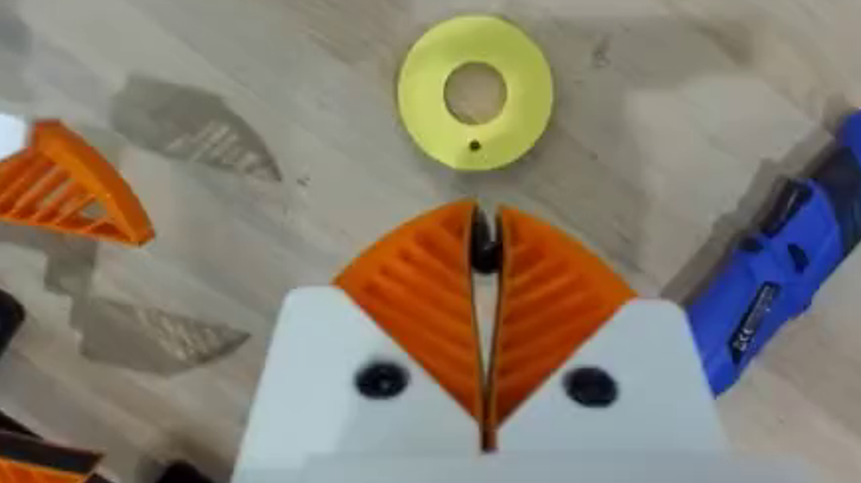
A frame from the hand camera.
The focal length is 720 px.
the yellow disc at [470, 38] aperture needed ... 9 cm
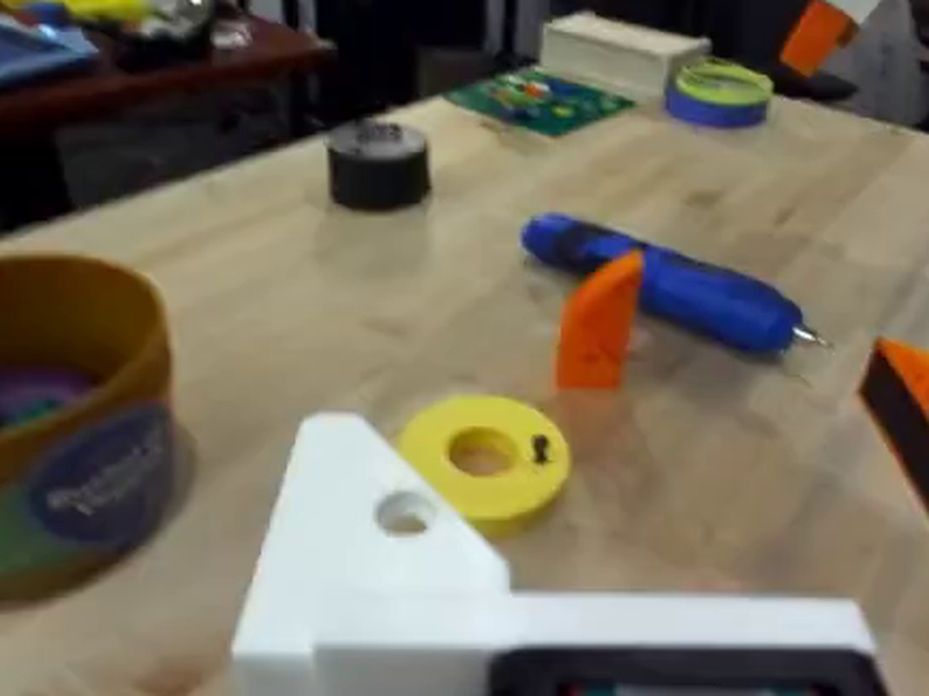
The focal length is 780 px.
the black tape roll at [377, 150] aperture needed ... 8 cm
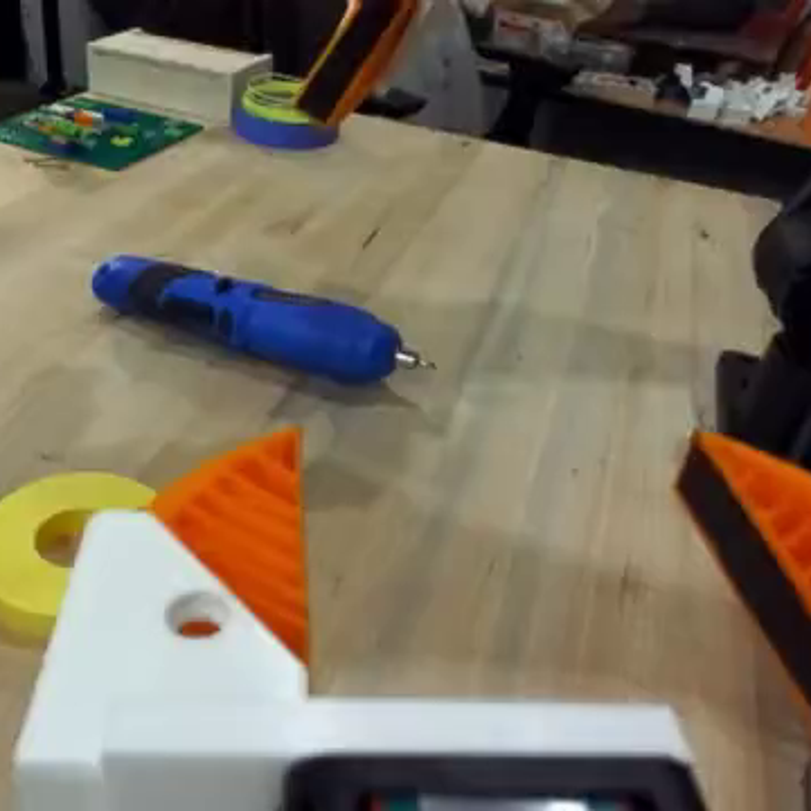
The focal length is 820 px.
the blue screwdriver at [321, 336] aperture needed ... 4 cm
